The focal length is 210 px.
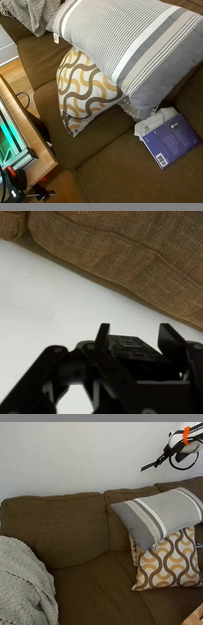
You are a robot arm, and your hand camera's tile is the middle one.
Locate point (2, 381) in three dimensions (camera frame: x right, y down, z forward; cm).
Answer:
(-32.1, 22.3, 66.2)

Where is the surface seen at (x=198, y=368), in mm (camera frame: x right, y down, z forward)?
(45, 26, 98)

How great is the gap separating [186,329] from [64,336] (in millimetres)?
357

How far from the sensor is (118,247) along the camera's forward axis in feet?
1.292

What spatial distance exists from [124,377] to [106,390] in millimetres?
11

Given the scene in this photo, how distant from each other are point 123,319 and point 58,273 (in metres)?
0.225

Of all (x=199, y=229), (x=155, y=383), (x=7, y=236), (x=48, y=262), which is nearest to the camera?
(x=155, y=383)

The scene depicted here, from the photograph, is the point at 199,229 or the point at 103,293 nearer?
the point at 199,229

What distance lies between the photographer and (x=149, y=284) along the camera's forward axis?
0.433 m

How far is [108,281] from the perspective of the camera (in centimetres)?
54.3

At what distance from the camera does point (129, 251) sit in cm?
39.5

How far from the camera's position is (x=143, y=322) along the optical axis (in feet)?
2.018

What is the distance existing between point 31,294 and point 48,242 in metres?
0.207

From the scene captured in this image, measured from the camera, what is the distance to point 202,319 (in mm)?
458

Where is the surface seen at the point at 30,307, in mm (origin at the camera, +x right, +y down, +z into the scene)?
(-205, -13, 587)

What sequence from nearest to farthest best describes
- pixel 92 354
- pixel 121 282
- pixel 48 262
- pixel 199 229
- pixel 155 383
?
1. pixel 155 383
2. pixel 92 354
3. pixel 199 229
4. pixel 121 282
5. pixel 48 262

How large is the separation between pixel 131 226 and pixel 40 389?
0.340 m

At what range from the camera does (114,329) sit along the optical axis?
24.42 inches

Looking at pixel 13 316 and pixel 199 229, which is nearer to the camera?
pixel 199 229

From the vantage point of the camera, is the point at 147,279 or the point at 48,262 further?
the point at 48,262

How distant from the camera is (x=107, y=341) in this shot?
14.0cm

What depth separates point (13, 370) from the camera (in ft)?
2.139

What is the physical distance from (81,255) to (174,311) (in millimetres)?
240
